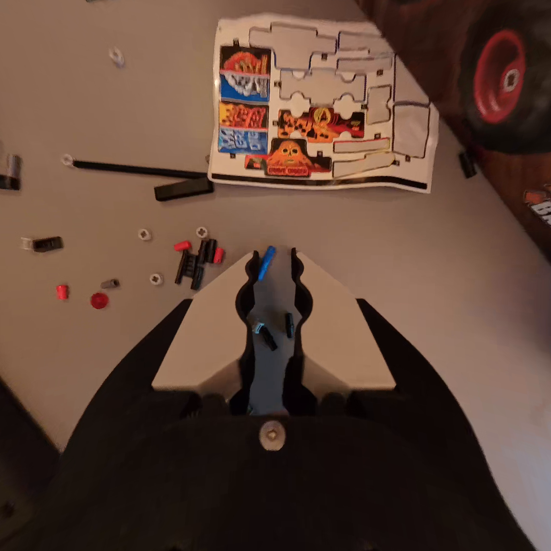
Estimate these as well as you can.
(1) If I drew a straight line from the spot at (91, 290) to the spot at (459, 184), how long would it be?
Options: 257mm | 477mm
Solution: 257mm
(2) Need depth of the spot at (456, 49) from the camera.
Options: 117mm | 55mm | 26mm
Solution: 117mm
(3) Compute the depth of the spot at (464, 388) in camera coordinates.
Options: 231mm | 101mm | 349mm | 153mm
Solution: 153mm
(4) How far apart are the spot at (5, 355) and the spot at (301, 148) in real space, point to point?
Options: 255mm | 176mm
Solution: 255mm
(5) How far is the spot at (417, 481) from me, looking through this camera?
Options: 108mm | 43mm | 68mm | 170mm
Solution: 43mm
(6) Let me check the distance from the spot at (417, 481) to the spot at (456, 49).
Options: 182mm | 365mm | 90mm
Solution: 182mm
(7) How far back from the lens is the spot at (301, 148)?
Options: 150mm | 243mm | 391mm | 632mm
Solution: 150mm
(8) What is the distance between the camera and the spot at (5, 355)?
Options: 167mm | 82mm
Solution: 167mm
